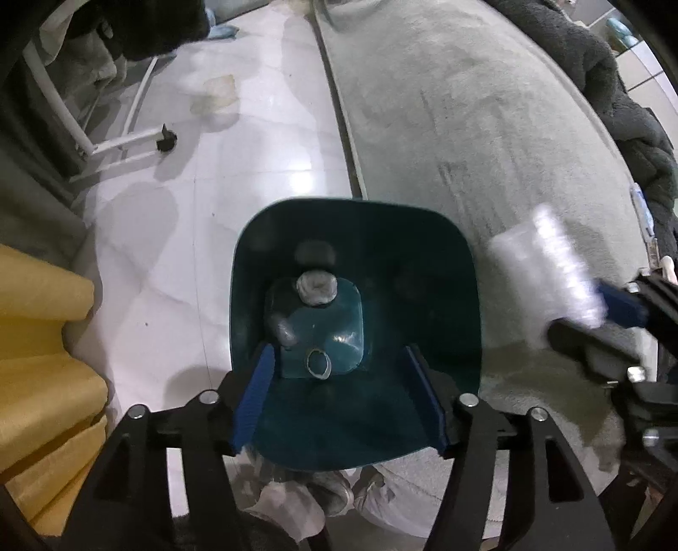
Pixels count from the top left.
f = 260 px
What is the Euclidean distance between the wrap seen at (547,271) and the white tiled floor seen at (237,187)? Roughly is fine. Write numbers in words.
Answer: fifty-one centimetres
What distance is the white tiled floor seen at (237,187) from the camera at? Roughly is fine. Write numbers in words.
Answer: forty-seven centimetres
Which sits in front relative to the camera, the dark teal bin seen at (424,263) or the wrap seen at (547,271)?
Answer: the wrap
So how far away from us is pixel (222,126) in this picture? Roughly is fine. Write numbers in words.
Answer: forty-eight centimetres
